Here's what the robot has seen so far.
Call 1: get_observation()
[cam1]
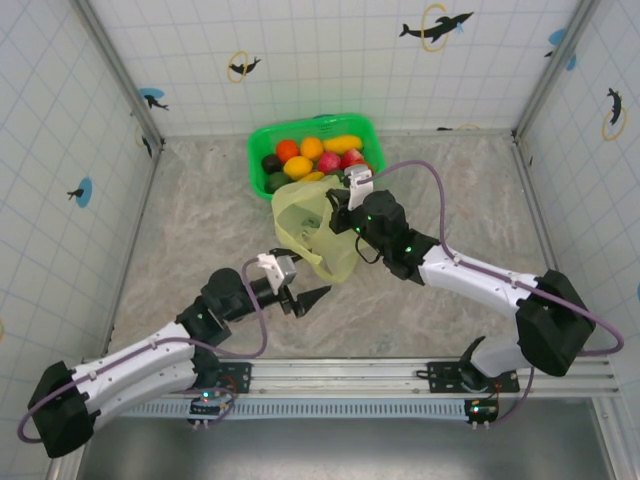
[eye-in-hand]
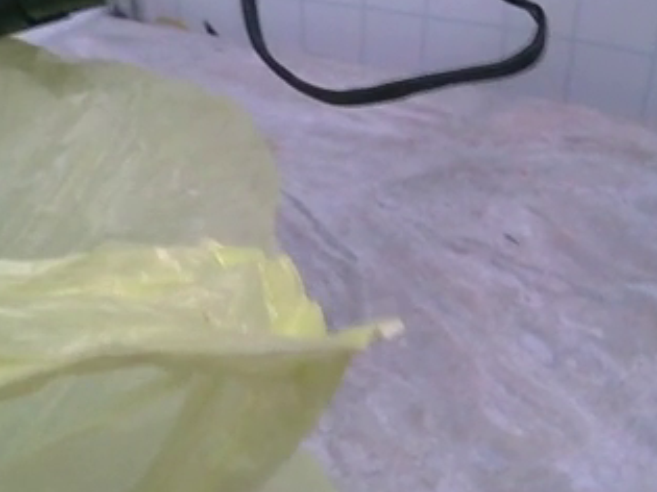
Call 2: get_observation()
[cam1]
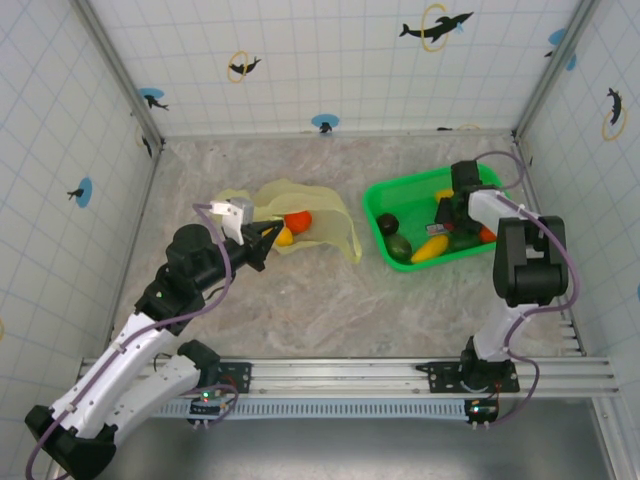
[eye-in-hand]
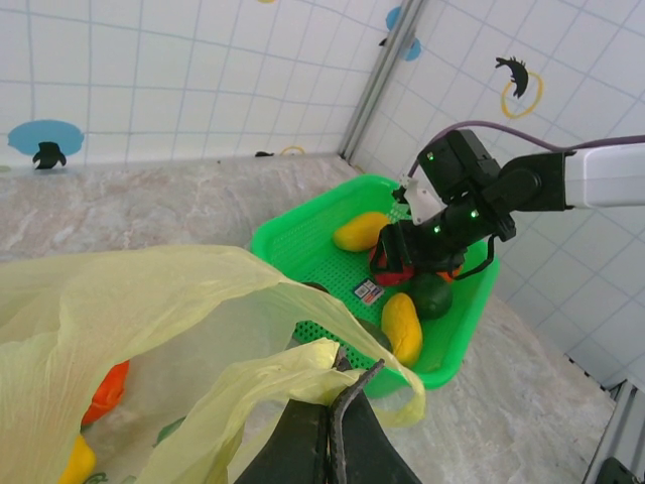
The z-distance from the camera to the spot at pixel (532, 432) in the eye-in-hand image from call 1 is 38.7 cm.
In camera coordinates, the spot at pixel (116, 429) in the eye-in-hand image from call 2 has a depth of 33.6 cm.
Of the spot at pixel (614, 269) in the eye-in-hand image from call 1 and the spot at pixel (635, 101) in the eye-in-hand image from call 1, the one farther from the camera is the spot at pixel (635, 101) in the eye-in-hand image from call 1.
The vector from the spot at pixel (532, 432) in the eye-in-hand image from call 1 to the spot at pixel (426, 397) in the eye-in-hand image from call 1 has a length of 5.2 cm.
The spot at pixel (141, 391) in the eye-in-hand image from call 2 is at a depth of 36.6 cm.
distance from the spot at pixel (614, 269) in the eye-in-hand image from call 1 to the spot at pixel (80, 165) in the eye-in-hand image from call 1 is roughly 38.7 cm
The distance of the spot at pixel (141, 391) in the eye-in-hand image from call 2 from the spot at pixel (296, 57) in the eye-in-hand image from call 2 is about 61.6 cm.
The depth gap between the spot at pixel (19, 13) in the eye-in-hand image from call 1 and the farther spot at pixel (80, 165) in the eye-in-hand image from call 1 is 4.2 cm.
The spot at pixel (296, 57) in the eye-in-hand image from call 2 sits 72.9 cm from the camera.
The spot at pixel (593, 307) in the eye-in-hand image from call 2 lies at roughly 68.5 cm from the camera.
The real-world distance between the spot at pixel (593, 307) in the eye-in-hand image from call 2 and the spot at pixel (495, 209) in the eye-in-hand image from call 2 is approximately 42.1 cm.
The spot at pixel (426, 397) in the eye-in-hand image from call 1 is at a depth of 40.6 cm.
